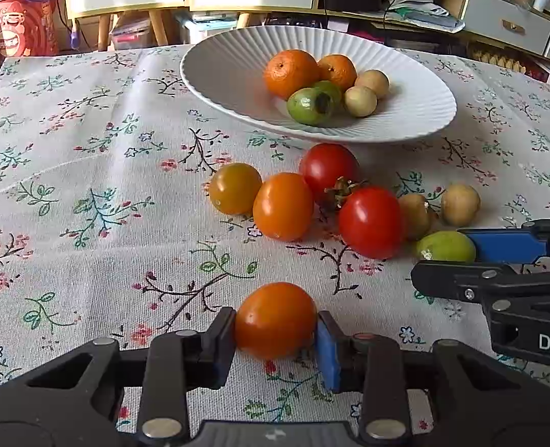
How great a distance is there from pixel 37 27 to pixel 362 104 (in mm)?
1252

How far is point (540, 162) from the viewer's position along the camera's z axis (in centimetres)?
28.7

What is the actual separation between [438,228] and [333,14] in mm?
1076

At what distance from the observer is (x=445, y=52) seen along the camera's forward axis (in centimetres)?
117.1

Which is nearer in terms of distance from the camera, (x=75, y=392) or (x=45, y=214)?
(x=75, y=392)

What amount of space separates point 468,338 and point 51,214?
243mm

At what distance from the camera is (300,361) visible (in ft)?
0.52

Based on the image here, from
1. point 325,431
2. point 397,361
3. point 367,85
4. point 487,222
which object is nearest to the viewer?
point 325,431

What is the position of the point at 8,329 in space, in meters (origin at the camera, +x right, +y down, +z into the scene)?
(-0.131, 0.051, 0.148)

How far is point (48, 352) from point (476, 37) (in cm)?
149.3

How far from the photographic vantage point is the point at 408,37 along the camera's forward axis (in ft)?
3.77

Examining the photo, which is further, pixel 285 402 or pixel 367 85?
pixel 367 85

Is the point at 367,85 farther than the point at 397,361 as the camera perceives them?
Yes

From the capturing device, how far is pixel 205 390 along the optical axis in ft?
0.47

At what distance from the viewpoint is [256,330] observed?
0.453ft

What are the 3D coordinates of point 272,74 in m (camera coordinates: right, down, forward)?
(-0.002, -0.114, 0.277)

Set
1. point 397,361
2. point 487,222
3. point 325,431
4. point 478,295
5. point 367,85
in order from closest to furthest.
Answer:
point 325,431 < point 397,361 < point 478,295 < point 487,222 < point 367,85

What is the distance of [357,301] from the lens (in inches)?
7.11

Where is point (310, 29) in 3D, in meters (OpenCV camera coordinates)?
(0.035, -0.191, 0.340)

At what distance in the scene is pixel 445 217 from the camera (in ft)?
0.71

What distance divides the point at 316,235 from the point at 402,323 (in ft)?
0.22

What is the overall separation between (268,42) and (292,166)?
0.512 ft

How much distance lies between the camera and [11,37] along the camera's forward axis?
0.92 m
